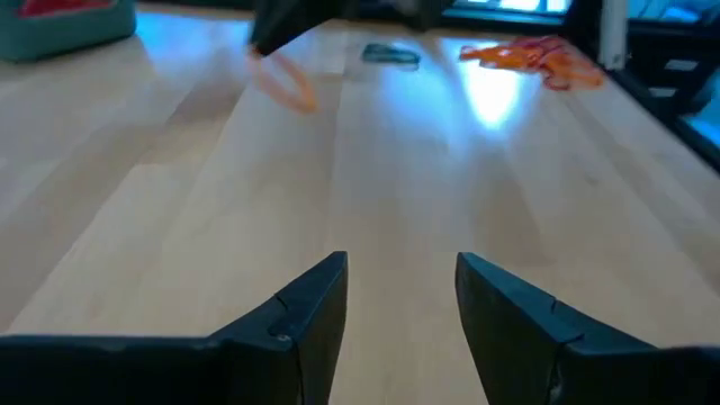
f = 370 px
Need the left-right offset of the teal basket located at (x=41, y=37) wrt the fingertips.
Left: 31.3 centimeters.

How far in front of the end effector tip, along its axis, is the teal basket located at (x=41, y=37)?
Approximately 27.4 centimeters.

